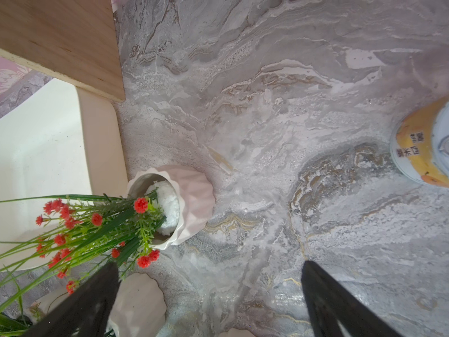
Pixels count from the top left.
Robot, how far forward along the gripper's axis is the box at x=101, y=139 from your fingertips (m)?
0.208 m
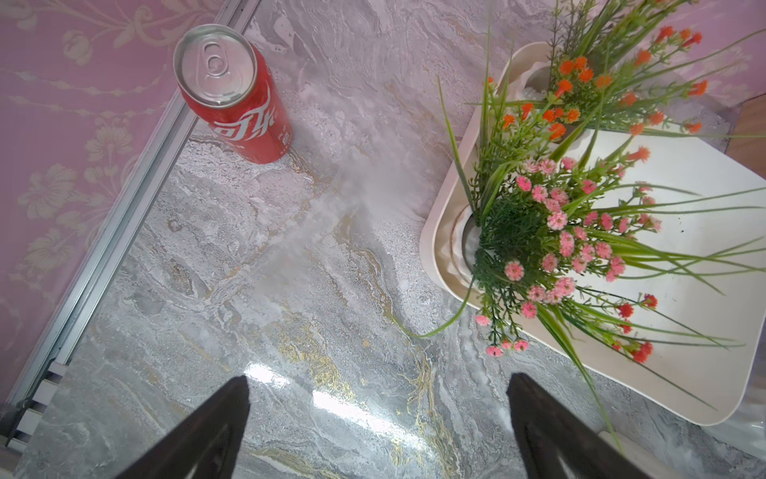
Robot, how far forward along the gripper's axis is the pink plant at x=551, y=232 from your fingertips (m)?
0.088 m
